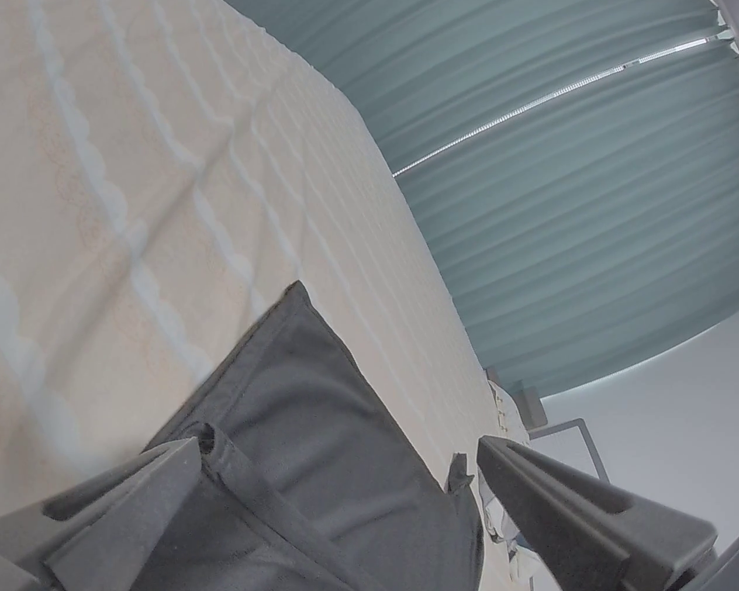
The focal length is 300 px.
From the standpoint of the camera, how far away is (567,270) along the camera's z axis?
1.578 m

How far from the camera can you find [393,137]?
1531 millimetres

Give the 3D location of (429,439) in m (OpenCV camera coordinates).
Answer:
(0.097, 0.225, 0.449)

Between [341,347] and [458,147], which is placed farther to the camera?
[458,147]

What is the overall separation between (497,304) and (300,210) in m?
1.659

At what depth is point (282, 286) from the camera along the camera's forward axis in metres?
0.253

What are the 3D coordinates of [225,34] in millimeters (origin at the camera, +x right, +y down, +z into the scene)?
(-198, -384, 326)

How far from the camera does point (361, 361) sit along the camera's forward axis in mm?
337

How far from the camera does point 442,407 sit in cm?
57.6

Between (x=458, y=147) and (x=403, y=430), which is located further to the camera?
(x=458, y=147)

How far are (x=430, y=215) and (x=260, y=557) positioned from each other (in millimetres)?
1680

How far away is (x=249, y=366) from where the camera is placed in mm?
179

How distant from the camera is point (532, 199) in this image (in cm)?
149.0

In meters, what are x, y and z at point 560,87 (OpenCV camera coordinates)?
(0.998, -1.044, 1.236)

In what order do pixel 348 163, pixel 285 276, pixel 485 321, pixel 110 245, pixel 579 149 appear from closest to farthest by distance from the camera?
pixel 110 245 → pixel 285 276 → pixel 348 163 → pixel 579 149 → pixel 485 321

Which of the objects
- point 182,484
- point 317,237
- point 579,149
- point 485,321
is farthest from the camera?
point 485,321

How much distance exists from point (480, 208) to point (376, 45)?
105.1 cm

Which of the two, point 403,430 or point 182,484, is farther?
point 403,430

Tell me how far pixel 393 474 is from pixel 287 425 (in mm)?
166

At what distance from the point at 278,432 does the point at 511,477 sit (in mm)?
150

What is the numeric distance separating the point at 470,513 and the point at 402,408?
30.7 cm

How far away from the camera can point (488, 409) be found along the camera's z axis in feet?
3.876

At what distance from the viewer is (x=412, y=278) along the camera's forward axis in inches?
29.23
